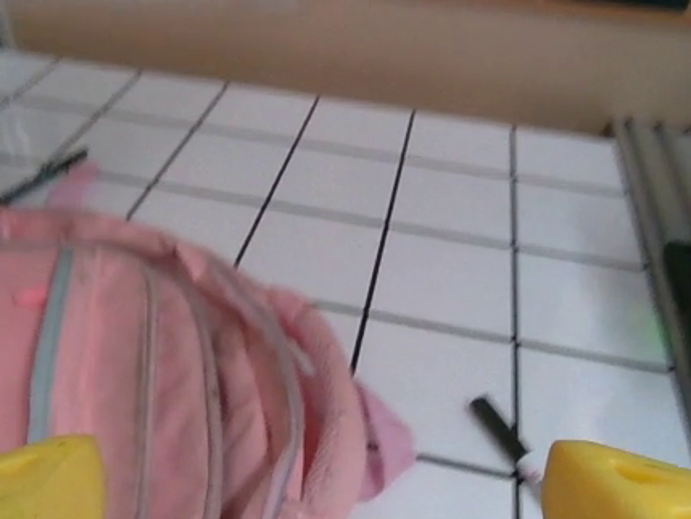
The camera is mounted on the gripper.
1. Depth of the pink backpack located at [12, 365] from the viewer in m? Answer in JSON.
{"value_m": 0.296}
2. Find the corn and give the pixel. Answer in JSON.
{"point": null}
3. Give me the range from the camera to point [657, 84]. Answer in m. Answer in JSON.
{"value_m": 0.649}
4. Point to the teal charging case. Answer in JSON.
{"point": null}
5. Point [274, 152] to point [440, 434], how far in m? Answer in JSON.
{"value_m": 0.314}
